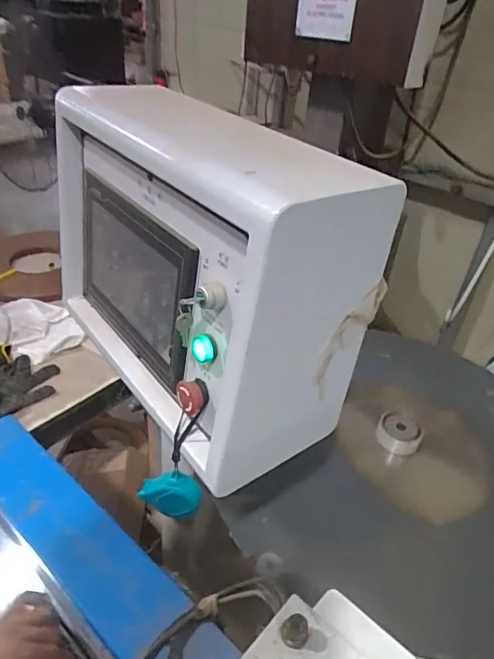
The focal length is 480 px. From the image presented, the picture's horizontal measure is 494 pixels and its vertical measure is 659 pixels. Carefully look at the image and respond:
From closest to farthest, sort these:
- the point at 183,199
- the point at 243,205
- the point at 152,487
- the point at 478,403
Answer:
the point at 243,205 < the point at 183,199 < the point at 152,487 < the point at 478,403

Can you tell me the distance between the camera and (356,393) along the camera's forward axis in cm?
107.2

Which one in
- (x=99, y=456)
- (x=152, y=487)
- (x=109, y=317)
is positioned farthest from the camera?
(x=99, y=456)

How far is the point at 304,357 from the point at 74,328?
2.812 ft

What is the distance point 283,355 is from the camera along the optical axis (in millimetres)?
501

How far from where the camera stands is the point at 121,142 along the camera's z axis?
526 mm

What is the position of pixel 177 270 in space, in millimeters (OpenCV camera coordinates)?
(-73, -62, 508)

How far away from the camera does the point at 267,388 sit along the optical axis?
20.31 inches

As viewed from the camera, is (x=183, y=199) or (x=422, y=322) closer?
(x=183, y=199)

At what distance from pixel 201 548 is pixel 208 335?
44.32 inches

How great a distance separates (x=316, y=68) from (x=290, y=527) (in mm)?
1592

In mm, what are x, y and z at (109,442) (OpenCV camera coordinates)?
(-499, 410, 1732)

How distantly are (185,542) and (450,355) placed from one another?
927 mm

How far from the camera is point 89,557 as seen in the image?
0.64 meters

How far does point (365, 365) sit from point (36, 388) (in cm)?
73.2

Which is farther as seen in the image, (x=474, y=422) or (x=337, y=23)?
(x=337, y=23)

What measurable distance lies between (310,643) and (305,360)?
0.25 meters

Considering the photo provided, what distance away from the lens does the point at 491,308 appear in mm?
2112

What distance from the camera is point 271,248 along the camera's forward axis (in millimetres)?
412

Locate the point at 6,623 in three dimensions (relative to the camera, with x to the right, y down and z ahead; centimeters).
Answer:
(-28.2, 34.4, 56.1)

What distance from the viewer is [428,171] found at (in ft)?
6.63

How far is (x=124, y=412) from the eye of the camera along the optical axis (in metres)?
1.86
